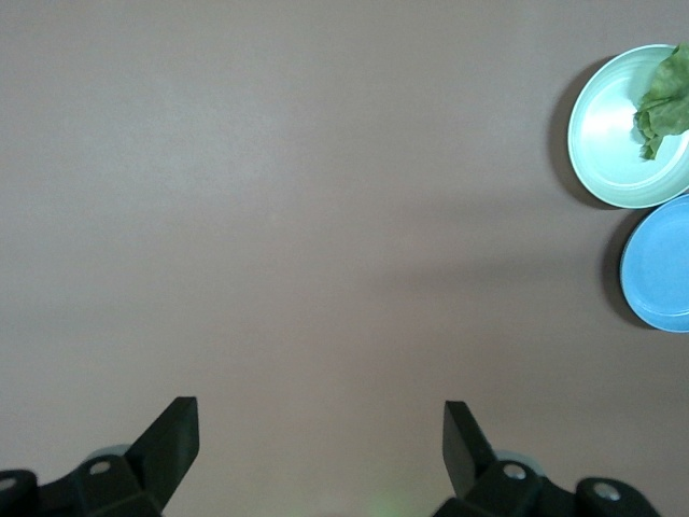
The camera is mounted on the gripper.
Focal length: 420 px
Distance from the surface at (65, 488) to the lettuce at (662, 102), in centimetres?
67.8
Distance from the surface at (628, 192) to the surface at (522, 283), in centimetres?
18.0
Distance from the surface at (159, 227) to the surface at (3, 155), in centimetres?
21.8
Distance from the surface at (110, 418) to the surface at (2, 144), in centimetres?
41.0
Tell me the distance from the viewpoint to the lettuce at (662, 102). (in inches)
20.5
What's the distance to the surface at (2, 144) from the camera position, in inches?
21.3
